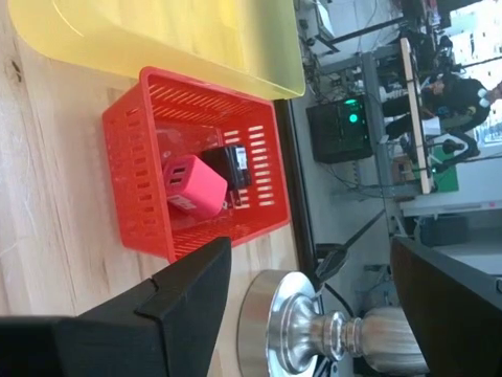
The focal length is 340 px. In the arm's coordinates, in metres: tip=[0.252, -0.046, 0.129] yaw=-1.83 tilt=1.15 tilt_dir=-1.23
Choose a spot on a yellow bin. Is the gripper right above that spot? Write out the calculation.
Yellow bin: at (220, 41)
Going straight down, the gripper lands at: (46, 247)
Gap right in the picture ~ 0.147 m
Gap up in the picture ~ 0.212 m
Picture right, in the arm's axes = (cos(yaw), sin(yaw)) = (cos(-1.83), sin(-1.83)) = (-0.256, -0.967)
Picture up, in the arm's axes = (-sin(yaw), cos(yaw)) = (0.967, -0.256)
Move = gap right * picture right + gap up * picture up = 0.147 * (-0.256, -0.967) + 0.212 * (0.967, -0.256) = (0.167, -0.196) m
New position = tip + move = (0.252, -0.046) + (0.167, -0.196) = (0.419, -0.242) m
Distance to move = sqrt(0.167**2 + (-0.196)**2) = 0.257 m
Lined up (within 0.02 m)? 0.257 >= 0.02, so no
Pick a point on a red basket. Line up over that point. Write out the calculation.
Red basket: at (178, 115)
Going straight down, the gripper lands at: (46, 247)
Gap right in the picture ~ 0.078 m
Gap up in the picture ~ 0.101 m
Picture right, in the arm's axes = (cos(yaw), sin(yaw)) = (cos(-1.83), sin(-1.83)) = (-0.256, -0.967)
Picture up, in the arm's axes = (-sin(yaw), cos(yaw)) = (0.967, -0.256)
Move = gap right * picture right + gap up * picture up = 0.078 * (-0.256, -0.967) + 0.101 * (0.967, -0.256) = (0.078, -0.101) m
New position = tip + move = (0.252, -0.046) + (0.078, -0.101) = (0.330, -0.147) m
Distance to move = sqrt(0.078**2 + (-0.101)**2) = 0.128 m
Lined up already (within 0.02 m)? 0.128 >= 0.02, so no
